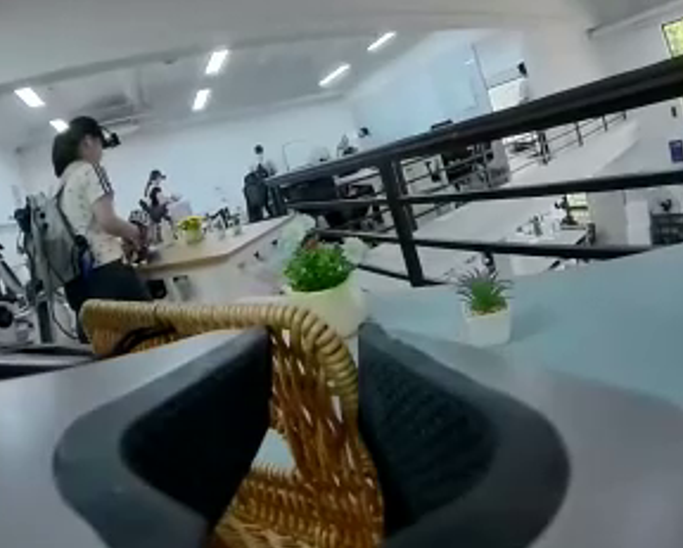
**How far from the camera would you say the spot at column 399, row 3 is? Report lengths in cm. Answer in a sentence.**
The spot at column 399, row 3 is at a depth of 299.3 centimeters.

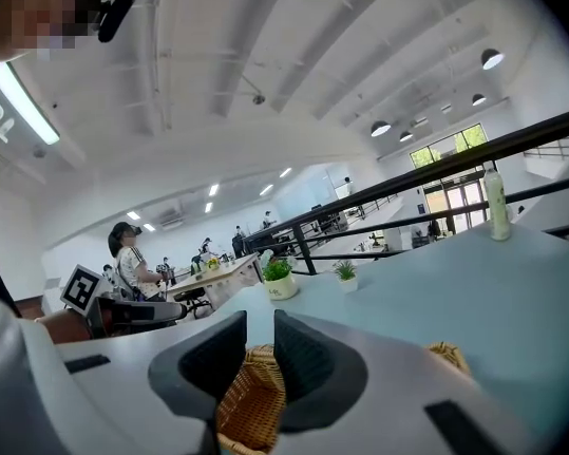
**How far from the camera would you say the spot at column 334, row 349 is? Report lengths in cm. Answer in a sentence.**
The spot at column 334, row 349 is at a depth of 6.0 centimeters.

